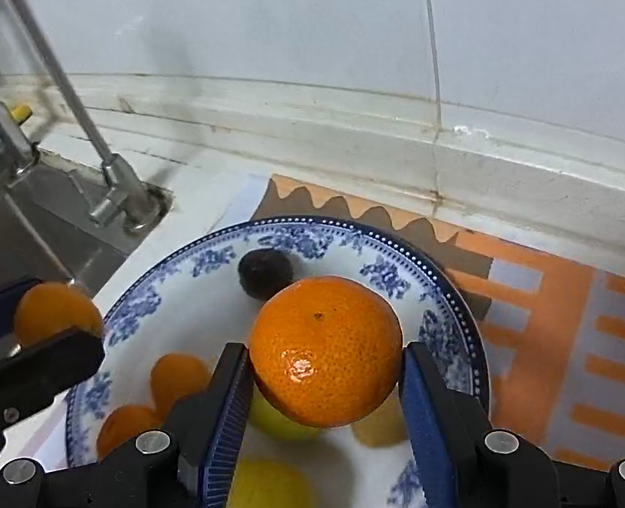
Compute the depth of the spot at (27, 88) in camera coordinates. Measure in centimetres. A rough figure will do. That's 54 cm.
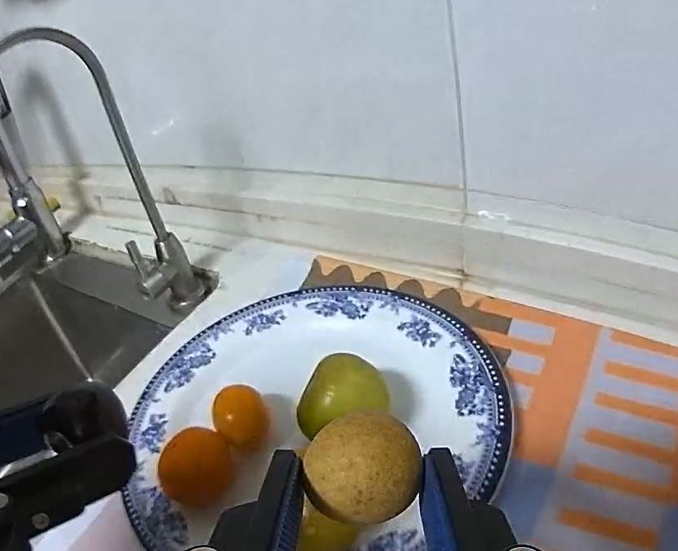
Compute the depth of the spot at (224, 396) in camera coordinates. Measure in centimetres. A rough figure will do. That's 26 cm.
